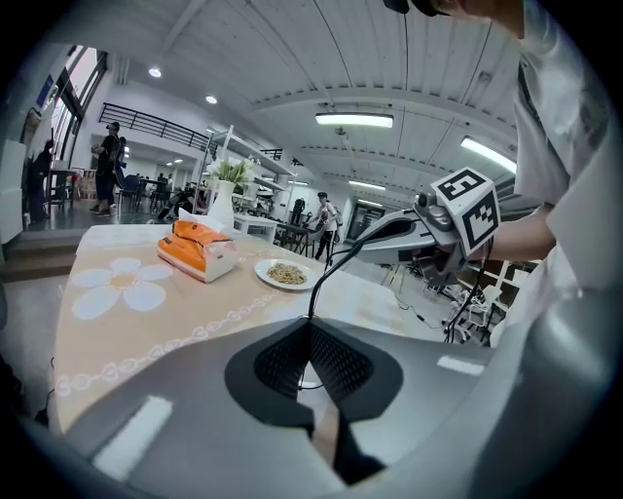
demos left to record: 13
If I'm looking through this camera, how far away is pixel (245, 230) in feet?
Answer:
5.2
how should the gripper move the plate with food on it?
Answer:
grip the rim, keep it level
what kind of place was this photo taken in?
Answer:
it's a big indoor workspace or lab with a white ceiling and long bright lights.
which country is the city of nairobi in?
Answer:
nairobi is in kenya.
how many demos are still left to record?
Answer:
13 demos
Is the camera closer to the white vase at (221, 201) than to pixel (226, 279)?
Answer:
No
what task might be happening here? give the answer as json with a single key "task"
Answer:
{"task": "using hand-held grippers to handle things on a dining table"}
